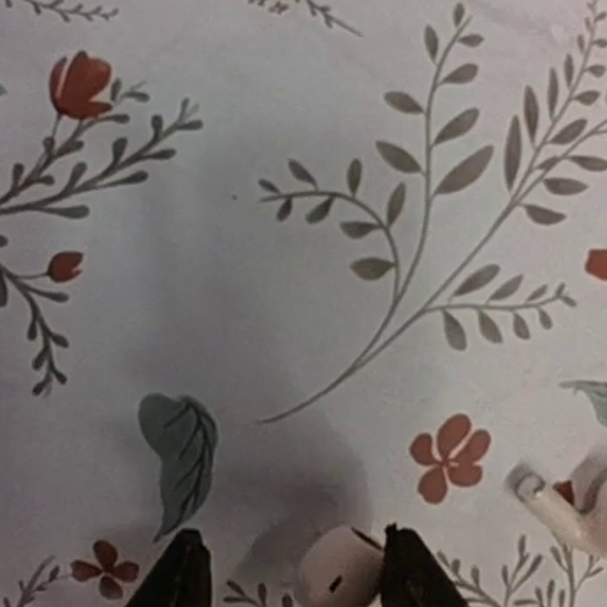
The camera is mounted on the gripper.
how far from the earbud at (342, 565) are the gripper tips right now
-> 0.8 cm
